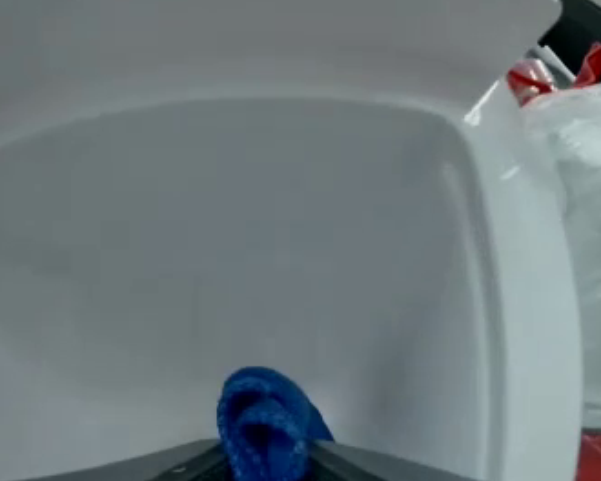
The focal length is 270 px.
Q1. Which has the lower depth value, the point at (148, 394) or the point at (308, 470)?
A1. That's the point at (308, 470).

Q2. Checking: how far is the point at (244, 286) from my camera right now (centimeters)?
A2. It's 21.6 cm away.

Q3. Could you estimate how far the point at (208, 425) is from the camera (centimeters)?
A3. About 17.6 cm from the camera.

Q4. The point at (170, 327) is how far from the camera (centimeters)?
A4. The camera is 19.4 cm from the point at (170, 327).

